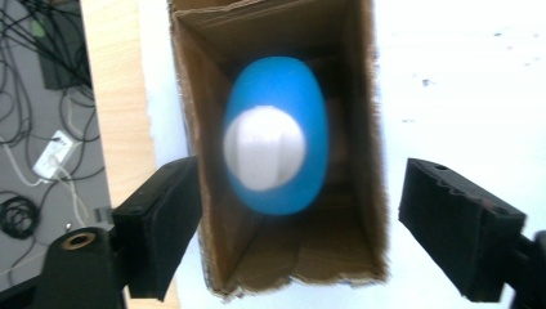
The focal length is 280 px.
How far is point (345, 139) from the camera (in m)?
0.29
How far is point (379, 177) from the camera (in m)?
0.13
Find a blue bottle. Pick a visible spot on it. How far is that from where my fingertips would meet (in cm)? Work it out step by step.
Where the fingertips would meet: at (297, 173), depth ≈ 11.4 cm
Blue bottle: at (277, 148), depth ≈ 10.4 cm
Forward = object depth - fingertip depth = 10.4 - 11.4 = -1.0 cm
Right of the fingertips ≈ -0.8 cm
Down from the fingertips ≈ -1.0 cm
Total distance = √(forward² + right² + down²) = √((-1.0)² + (-0.8)² + (-1.0)²) = 1.6 cm
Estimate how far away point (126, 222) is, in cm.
6.5
